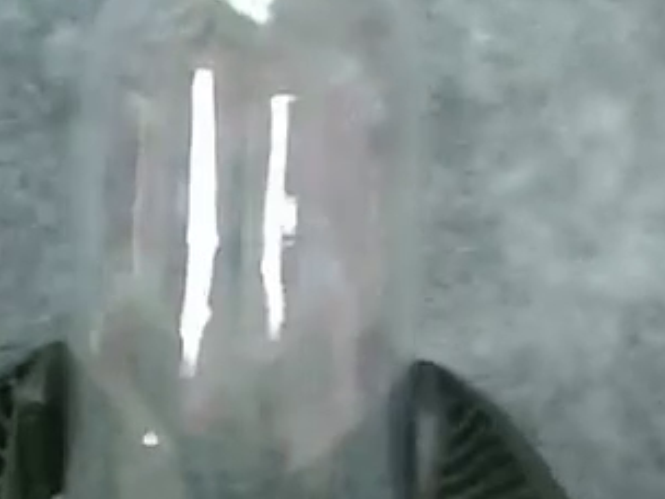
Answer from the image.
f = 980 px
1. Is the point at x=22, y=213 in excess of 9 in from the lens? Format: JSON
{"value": false}
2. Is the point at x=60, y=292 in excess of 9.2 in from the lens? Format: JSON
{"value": false}
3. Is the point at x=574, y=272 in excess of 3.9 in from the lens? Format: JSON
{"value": true}
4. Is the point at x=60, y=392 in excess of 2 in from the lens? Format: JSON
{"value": true}
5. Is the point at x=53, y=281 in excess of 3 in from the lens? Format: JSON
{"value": true}
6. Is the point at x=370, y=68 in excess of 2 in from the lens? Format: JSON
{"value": true}
